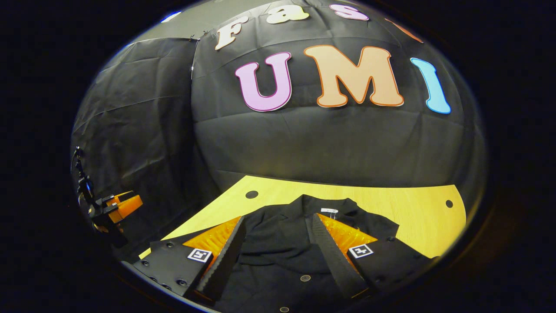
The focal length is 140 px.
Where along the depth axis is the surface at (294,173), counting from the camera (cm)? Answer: 68.3 cm, roughly.
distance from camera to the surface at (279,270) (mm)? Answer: Somewhere near 255 mm.
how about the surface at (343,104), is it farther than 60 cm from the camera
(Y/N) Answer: N.
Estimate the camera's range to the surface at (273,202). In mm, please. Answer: Approximately 517 mm.
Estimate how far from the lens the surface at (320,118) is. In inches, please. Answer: Roughly 20.1 in.
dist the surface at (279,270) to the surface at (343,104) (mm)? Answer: Approximately 622 mm.
